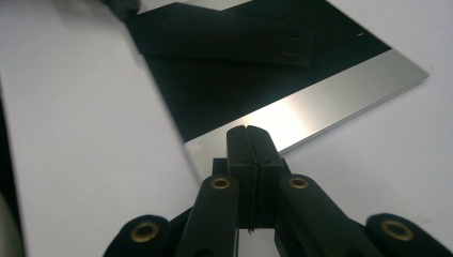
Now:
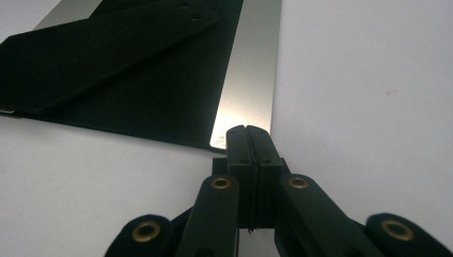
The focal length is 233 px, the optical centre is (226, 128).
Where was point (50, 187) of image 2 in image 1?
hidden
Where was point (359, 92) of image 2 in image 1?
out of view
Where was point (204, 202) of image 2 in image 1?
on the gripper
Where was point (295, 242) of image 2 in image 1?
on the gripper
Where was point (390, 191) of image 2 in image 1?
out of view
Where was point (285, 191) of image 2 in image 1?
on the gripper
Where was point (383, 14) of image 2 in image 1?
out of view
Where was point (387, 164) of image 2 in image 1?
out of view
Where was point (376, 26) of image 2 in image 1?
out of view
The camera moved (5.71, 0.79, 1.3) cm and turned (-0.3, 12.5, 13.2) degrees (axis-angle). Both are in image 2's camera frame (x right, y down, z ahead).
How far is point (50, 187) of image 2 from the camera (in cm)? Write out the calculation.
In image 1: hidden, so can't triangulate
Depth ≈ 10.3 cm
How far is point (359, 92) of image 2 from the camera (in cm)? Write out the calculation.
In image 1: out of view, so can't triangulate
Depth ≈ 14.1 cm
